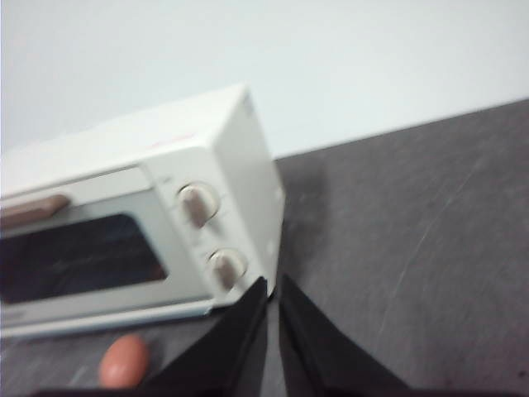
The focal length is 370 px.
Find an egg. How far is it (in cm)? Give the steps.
Pixel: (124, 364)
Edge pixels: (101, 361), (148, 361)
Span in the image = 148 - 101 = 47 px
Real span ≈ 4.4 cm
Distance from the camera = focal length · real span / span in the image = 370 · 4.4 / 47 = 34.6 cm
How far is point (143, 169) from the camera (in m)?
0.316
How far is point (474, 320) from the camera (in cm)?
32.4
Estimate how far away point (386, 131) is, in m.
0.725
